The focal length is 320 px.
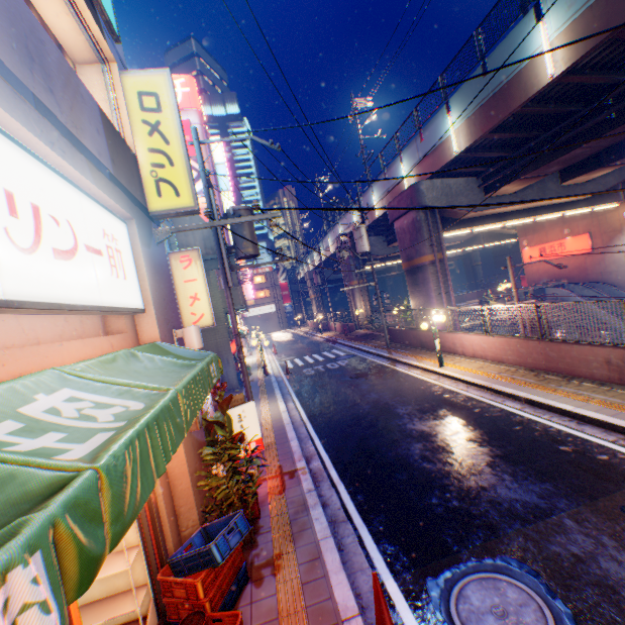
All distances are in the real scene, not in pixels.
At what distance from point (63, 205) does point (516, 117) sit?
16699 mm

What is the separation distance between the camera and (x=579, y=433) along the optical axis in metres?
6.92

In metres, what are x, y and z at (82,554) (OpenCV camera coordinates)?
(-0.70, 0.74, 0.99)

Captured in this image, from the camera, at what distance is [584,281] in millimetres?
27251

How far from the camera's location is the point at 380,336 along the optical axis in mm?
24759

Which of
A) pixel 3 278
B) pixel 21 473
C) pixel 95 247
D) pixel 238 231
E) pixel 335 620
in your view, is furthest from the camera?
pixel 238 231

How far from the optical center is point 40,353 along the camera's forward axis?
2.55 m

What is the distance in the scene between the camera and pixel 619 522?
4.53 meters

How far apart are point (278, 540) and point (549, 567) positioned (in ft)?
12.4

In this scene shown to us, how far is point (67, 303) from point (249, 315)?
202ft

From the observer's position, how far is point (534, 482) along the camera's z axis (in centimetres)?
571

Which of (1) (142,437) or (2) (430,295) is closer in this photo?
(1) (142,437)

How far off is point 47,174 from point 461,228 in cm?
2133

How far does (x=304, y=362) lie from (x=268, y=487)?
1534 cm

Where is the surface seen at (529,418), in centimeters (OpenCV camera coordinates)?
(539, 263, 802)

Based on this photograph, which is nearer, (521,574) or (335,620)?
(335,620)

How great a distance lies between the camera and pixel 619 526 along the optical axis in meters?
4.47

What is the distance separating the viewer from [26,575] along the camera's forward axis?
0.78m

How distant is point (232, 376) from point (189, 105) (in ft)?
117

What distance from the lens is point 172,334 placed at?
549 centimetres

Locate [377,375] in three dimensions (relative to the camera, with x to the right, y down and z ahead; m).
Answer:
(3.02, 2.92, 15.14)

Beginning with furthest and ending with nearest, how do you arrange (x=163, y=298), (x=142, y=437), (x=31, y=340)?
(x=163, y=298) → (x=31, y=340) → (x=142, y=437)

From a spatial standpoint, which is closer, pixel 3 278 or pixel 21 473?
pixel 21 473
